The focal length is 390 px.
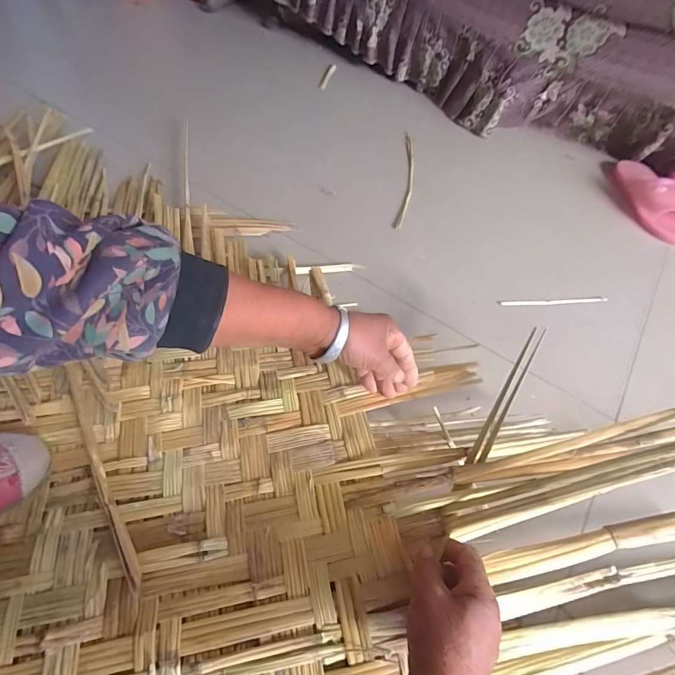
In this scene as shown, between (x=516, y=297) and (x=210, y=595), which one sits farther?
(x=516, y=297)

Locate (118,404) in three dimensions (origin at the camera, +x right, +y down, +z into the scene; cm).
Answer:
(-26.1, 8.0, 46.7)

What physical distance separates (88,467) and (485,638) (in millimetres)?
418

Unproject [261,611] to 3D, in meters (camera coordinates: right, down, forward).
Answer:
(-0.069, 0.249, 0.356)

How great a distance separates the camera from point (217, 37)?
130.3 centimetres

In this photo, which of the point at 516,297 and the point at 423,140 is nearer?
the point at 516,297

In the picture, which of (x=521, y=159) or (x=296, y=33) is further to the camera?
(x=296, y=33)

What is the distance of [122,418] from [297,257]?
1.151 feet

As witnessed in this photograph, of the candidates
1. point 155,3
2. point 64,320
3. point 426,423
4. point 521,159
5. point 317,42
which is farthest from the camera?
point 155,3

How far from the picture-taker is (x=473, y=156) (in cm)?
86.8

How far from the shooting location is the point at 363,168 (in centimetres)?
116.5

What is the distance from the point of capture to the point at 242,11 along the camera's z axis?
1280mm

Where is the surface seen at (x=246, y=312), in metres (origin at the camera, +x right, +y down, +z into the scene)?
(-0.077, -0.021, 0.331)

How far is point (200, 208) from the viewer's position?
27.69 inches

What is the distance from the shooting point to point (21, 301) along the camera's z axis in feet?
0.73

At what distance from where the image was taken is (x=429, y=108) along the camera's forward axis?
0.94 m

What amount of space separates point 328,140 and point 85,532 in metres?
1.22

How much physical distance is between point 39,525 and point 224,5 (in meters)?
1.56

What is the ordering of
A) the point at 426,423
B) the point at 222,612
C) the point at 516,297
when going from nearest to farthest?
1. the point at 222,612
2. the point at 426,423
3. the point at 516,297

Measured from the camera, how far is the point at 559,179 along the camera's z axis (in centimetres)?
83.7

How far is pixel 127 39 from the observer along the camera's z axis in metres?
1.42

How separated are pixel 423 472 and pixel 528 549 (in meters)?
0.12

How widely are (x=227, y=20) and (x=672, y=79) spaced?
4.059ft
